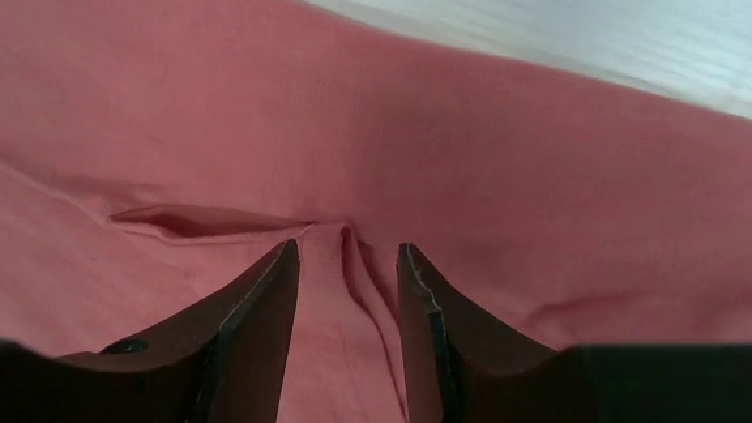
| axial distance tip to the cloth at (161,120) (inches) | 2.8 |
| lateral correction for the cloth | left |
